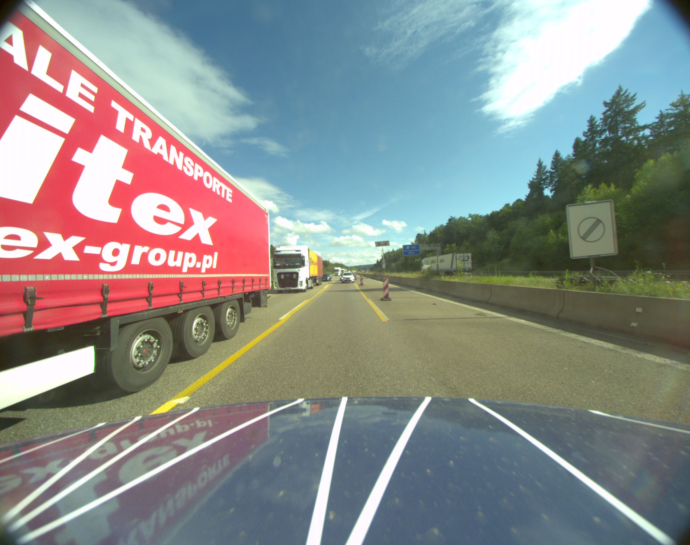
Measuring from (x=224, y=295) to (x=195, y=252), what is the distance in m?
1.34

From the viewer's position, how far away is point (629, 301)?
548cm

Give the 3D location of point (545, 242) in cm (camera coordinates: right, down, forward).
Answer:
(2602, -388, 3216)

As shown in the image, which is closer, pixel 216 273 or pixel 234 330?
pixel 216 273

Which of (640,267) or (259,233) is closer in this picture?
(259,233)

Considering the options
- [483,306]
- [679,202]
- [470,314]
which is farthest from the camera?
[679,202]

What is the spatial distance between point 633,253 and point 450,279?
2310 centimetres

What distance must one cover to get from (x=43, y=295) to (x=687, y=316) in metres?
9.30

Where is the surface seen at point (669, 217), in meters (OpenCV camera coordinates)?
(26.37, -4.48, 20.07)

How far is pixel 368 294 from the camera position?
16927mm

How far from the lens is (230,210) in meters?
6.03

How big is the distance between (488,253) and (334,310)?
163ft

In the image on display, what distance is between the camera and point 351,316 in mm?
9133

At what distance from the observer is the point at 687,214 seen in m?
18.4

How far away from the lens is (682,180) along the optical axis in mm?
20264

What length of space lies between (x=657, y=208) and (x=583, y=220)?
2417cm

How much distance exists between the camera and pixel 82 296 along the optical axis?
8.46 feet

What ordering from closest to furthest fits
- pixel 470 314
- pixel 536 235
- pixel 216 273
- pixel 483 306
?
pixel 216 273, pixel 470 314, pixel 483 306, pixel 536 235

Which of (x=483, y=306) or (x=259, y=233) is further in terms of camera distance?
(x=483, y=306)

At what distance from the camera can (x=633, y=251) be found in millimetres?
24490

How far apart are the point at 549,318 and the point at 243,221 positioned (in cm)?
933

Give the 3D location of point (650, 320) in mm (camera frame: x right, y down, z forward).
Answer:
(6234, 990, 5040)

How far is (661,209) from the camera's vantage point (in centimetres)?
2116
